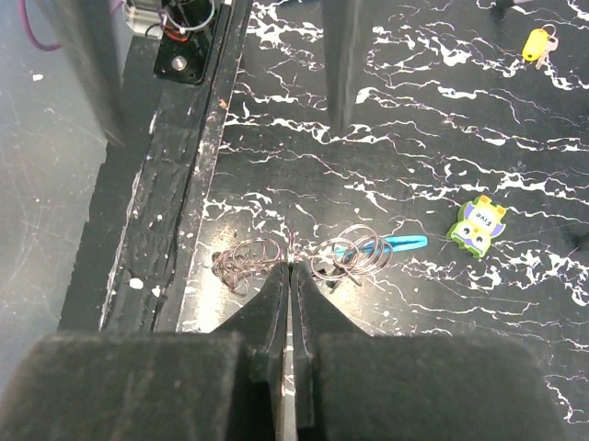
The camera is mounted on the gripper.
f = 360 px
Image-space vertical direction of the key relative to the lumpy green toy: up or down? up
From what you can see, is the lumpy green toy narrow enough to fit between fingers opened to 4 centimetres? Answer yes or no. No
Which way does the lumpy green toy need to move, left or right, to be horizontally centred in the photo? left
